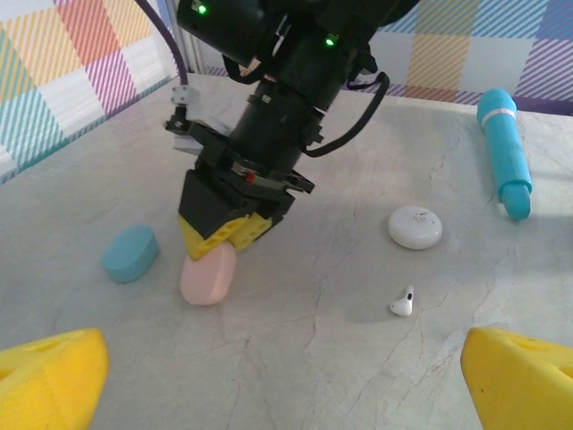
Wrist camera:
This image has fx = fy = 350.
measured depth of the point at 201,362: 26.7 cm
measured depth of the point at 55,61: 53.8 cm
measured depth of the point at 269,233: 36.5 cm
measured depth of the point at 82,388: 8.2 cm
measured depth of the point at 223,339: 28.0 cm
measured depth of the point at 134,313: 30.4 cm
